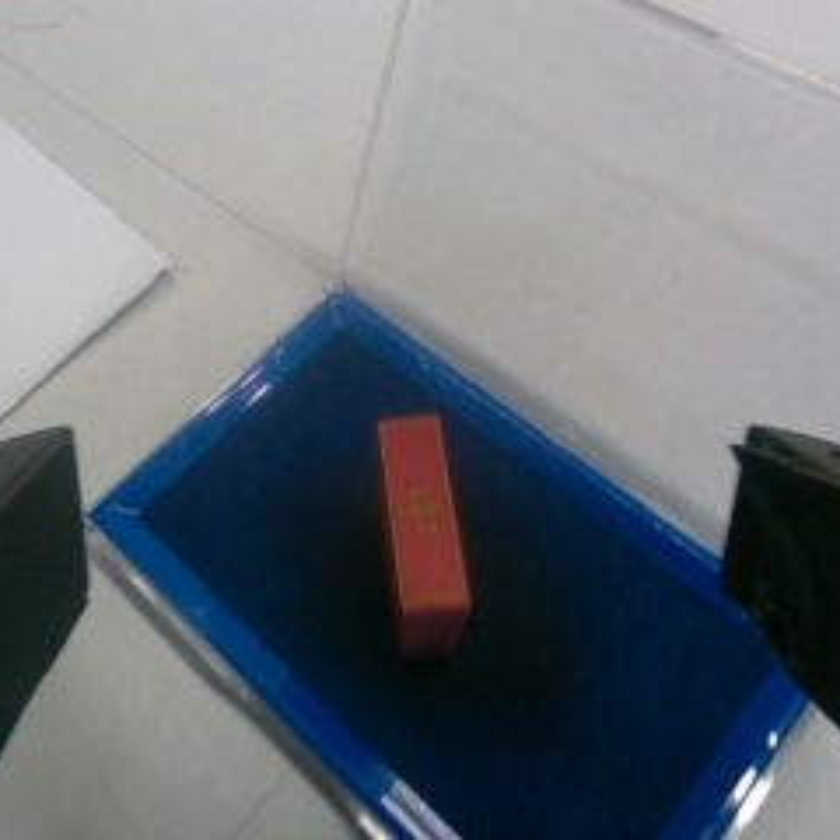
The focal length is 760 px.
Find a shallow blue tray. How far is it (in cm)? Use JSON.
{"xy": [607, 712], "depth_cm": 14.2}
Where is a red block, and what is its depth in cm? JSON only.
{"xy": [432, 586], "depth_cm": 11.1}
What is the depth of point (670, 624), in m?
0.148
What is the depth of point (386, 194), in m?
0.227
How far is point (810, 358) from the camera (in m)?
0.190
